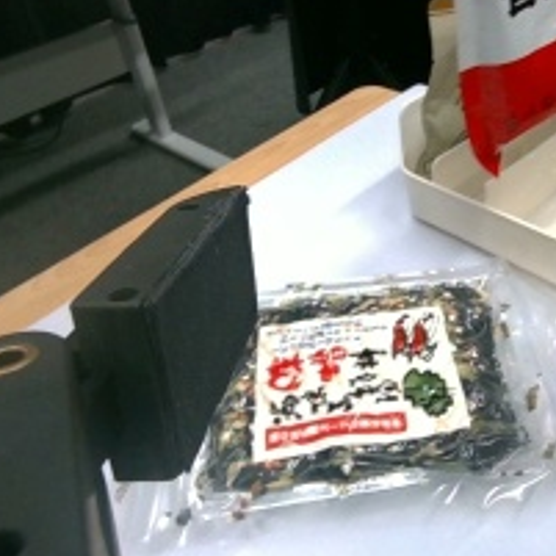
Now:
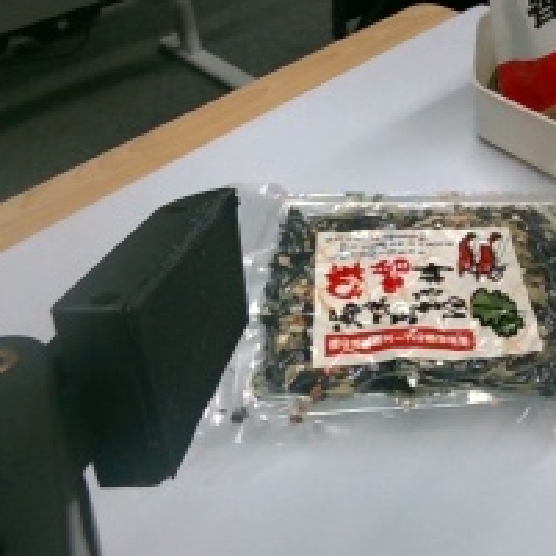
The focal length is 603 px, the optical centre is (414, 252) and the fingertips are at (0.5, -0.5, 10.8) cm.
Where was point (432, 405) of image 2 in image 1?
[367, 490]
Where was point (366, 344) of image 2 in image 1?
[304, 435]
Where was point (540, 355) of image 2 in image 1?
[468, 430]
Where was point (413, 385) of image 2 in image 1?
[348, 472]
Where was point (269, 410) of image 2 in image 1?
[212, 509]
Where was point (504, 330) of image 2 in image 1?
[434, 409]
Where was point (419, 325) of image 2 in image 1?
[353, 411]
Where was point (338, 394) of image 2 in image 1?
[278, 487]
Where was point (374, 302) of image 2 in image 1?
[312, 392]
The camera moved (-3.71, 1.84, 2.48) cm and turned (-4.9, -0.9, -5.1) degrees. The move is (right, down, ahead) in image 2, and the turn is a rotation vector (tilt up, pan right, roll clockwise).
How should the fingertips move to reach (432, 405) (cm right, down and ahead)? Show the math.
Match in image 1: (367, 490)
Lens distortion: small
Corrected for the turn = (367, 490) rotated by (4.9, 0.9, 5.1) degrees = (360, 428)
Parallax in x = 360 - 432 = -72 px
Pixels from centre = 360 - 414 = -54 px
Depth = (focal length × move right - pixels from centre × move ahead) / parallax = (603 × (-3.71) - (-54) × 2.48) / (-72) = (-2237.13 - (-133.92)) / (-72) = -2103.21 / (-72) = 29.2 cm
Right of the camera = (x - centre x) × depth / focal length = (432 - 414) × 29.2 / 603 = 0.9 cm
Down from the camera = (y - centre y) × depth / focal length = (405 - 252) × 29.2 / 603 = 7.4 cm
Offset = (right, down, depth) - fingertips = (0.9, 7.4, 29.2) - (0.5, -0.5, 10.8) = (0.4, 7.9, 18.4) cm
Between the fingers? no
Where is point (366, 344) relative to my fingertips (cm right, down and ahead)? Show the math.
Match in image 1: (304, 435)
Lens distortion: small
Corrected for the turn = (304, 435) rotated by (4.9, 0.9, 5.1) degrees = (303, 370)
Parallax in x = 303 - 366 = -63 px
Pixels from centre = 303 - 414 = -111 px
Depth = (focal length × move right - pixels from centre × move ahead) / parallax = (603 × (-3.71) - (-111) × 2.48) / (-63) = (-2237.13 - (-275.28)) / (-63) = -1961.85 / (-63) = 31.1 cm
Right of the camera = (x - centre x) × depth / focal length = (366 - 414) × 31.1 / 603 = -2.5 cm
Down from the camera = (y - centre y) × depth / focal length = (344 - 252) × 31.1 / 603 = 4.7 cm
Offset = (right, down, depth) - fingertips = (-2.5, 4.7, 31.1) - (0.5, -0.5, 10.8) = (-3.0, 5.2, 20.3) cm
Between the fingers? no
